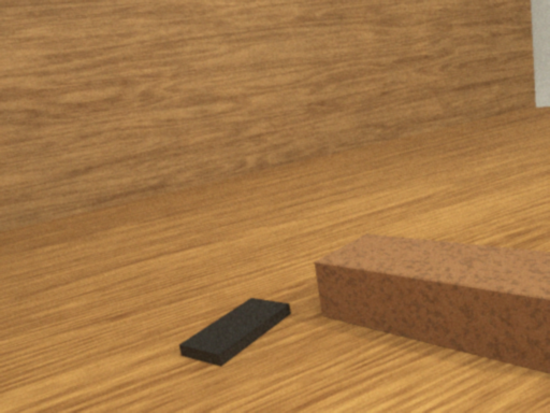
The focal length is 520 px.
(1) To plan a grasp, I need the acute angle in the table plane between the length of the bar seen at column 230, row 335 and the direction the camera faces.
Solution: ~39 deg
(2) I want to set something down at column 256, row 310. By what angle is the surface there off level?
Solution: ~0 deg
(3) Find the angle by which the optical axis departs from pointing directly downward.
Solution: ~77 deg
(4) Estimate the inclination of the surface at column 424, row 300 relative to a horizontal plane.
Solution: ~90 deg
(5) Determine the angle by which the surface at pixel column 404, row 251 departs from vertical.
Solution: ~90 deg
